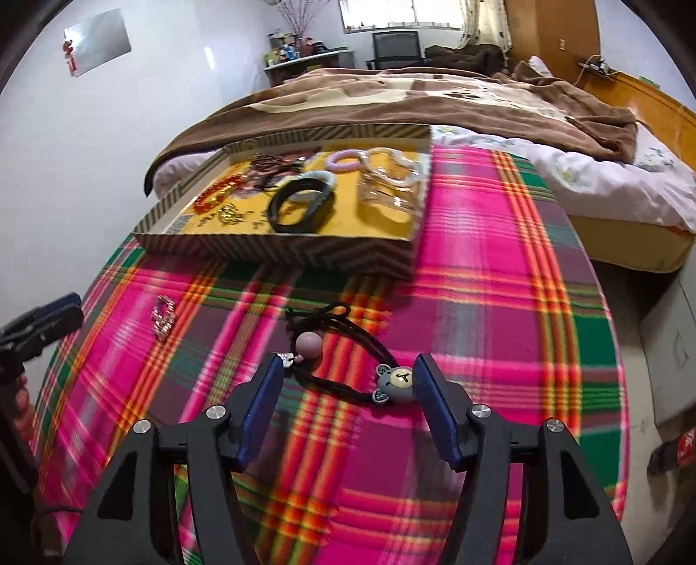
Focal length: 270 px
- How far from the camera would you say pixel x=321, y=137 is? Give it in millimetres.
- about 326 mm
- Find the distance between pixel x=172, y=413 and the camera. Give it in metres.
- about 0.136 m
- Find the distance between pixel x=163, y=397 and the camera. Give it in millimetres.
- about 144 mm
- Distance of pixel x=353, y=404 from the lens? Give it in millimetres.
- about 128 mm
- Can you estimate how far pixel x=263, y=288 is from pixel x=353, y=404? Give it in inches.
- about 4.2 in
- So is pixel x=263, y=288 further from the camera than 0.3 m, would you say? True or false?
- false
